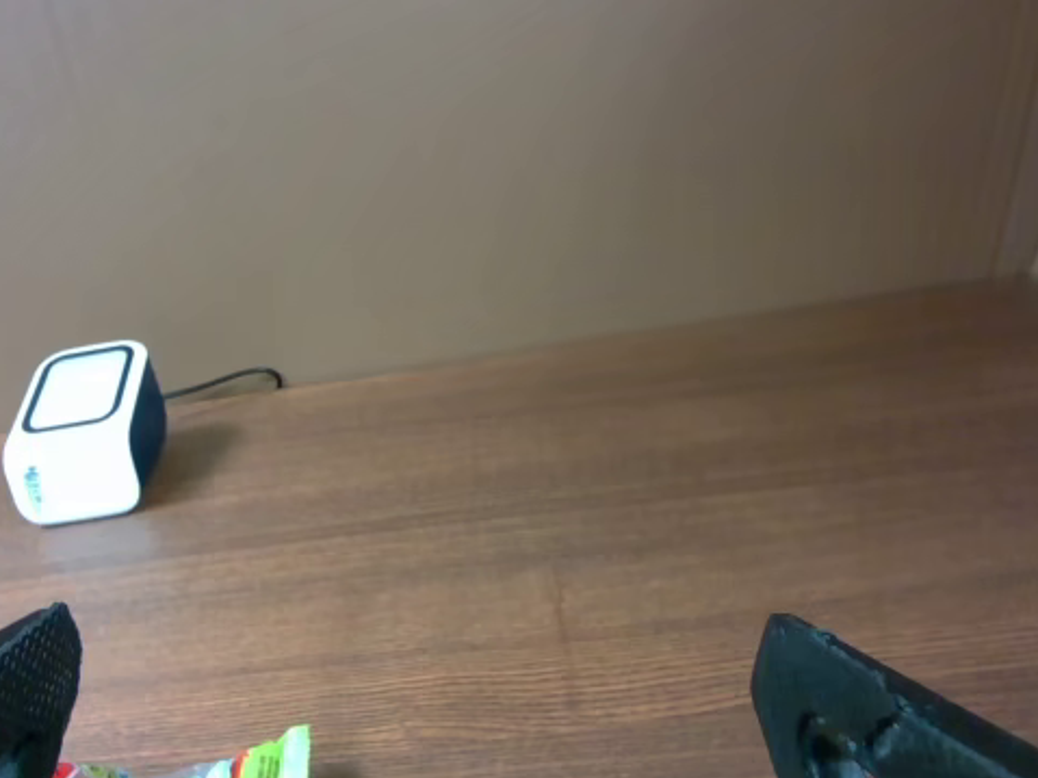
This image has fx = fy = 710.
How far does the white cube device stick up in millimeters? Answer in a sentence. It stands 84 mm high.
